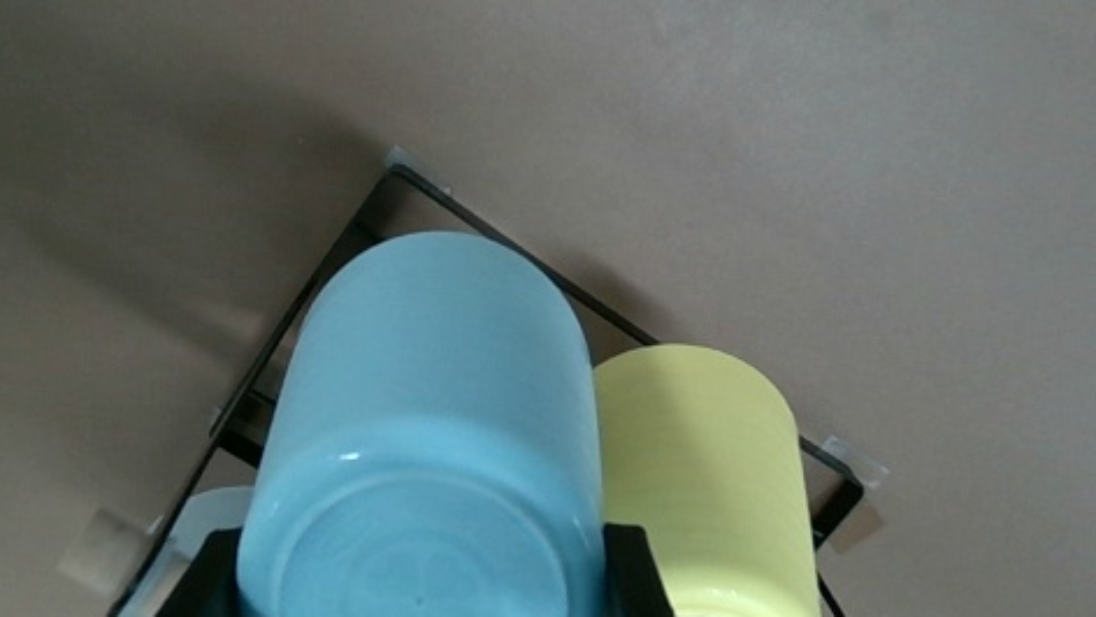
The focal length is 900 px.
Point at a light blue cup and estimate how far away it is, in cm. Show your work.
Position in the image: (423, 536)
Endpoints: (256, 491), (600, 491)
Size in the image = 600 - 256 = 344 px
True size ≈ 5.4 cm
Depth = focal length · true size / size in the image = 900 · 5.4 / 344 = 14.1 cm
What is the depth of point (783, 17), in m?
0.320
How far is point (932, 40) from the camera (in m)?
0.323
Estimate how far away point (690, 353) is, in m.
0.266
